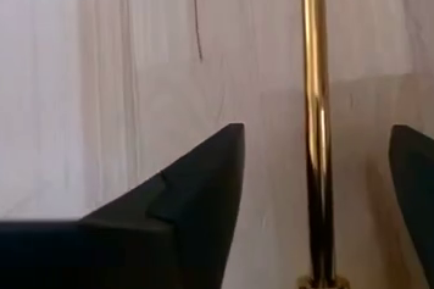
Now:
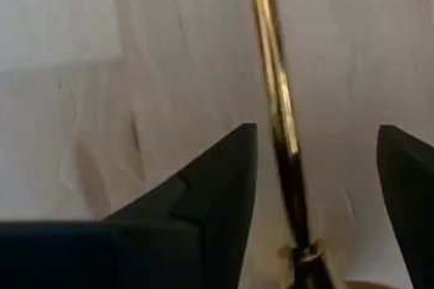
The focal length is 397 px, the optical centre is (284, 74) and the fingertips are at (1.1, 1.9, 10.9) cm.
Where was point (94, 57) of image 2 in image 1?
[386, 74]
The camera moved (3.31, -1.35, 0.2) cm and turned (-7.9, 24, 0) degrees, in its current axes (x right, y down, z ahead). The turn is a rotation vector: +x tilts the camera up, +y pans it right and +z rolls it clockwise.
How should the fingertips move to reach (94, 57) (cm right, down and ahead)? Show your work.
Match in image 1: (386, 74)
Lens distortion: small
Without the rotation = (386, 74) rotated by (7.9, -24, 0) degrees = (217, 19)
Shift in x = 217 − 94 = 123 px
Pixels from centre = 217 − 284 = -67 px
Depth = (focal length × move right − pixels from centre × move ahead) / shift = (397 × 3.31 − (-67) × 0.2) / 123 = (1314.07 − (-13.4)) / 123 = 1327.47 / 123 = 10.8 cm
Right of the camera = (x − centre x) × depth / focal length = (94 − 284) × 10.8 / 397 = -5.2 cm
Down from the camera = (y − centre y) × depth / focal length = (57 − 74) × 10.8 / 397 = -0.5 cm
From the fingertips = (right, down, depth) − fingertips = (-5.2, -0.5, 10.8) − (1.1, 1.9, 10.9) = (-6.3, -2.4, -0.1) cm
Would the fingertips close on that exact spot? no
